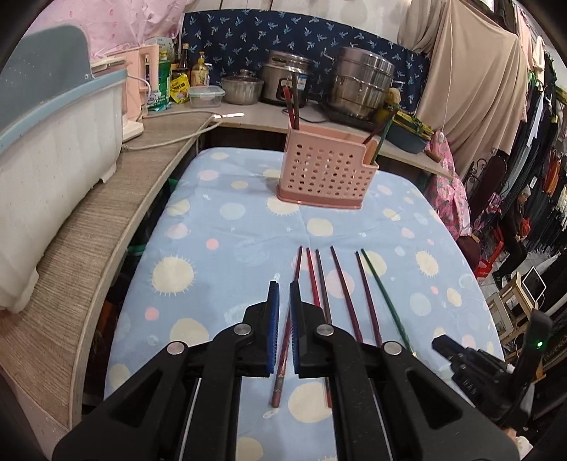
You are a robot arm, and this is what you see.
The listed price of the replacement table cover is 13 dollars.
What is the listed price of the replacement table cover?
The listed price is 13 dollars.

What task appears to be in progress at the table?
Sorting sticks into a holder

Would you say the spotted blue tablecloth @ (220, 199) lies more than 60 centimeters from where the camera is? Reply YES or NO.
NO.

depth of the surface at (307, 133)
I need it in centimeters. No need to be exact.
The surface at (307, 133) sits about 33 centimeters away.

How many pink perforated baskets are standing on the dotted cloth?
One basket

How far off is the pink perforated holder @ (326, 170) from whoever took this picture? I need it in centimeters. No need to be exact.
Estimated at 38 centimeters.

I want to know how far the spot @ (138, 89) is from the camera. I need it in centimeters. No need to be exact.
Looks like 43 centimeters.

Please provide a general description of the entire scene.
A table with a patterned cover stands in a cluttered domestic room, with several slender sticks and a container on it. Black robotic grippers extend into view from the foreground. Counters holding cookware and bottles surround the table, and clothes hang on the right.

